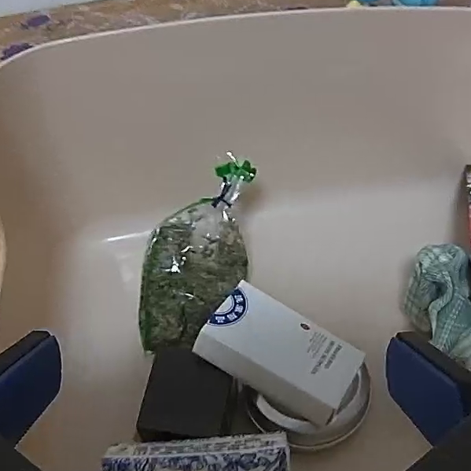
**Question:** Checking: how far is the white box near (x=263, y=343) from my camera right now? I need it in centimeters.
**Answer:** About 21.9 centimeters from the camera.

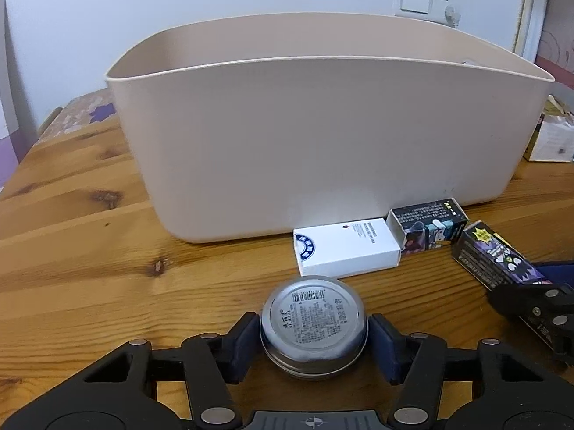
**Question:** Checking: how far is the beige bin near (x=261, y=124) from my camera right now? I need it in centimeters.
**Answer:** About 14.1 centimeters from the camera.

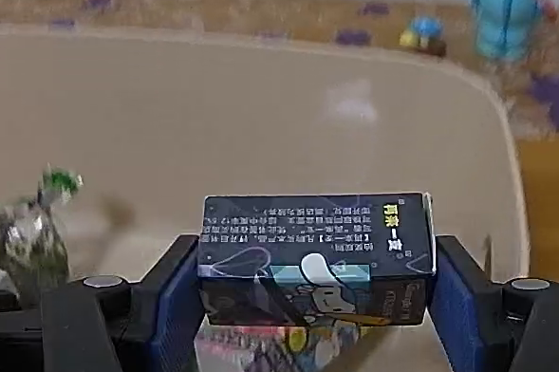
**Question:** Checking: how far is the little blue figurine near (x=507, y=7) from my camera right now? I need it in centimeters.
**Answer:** About 48.8 centimeters from the camera.

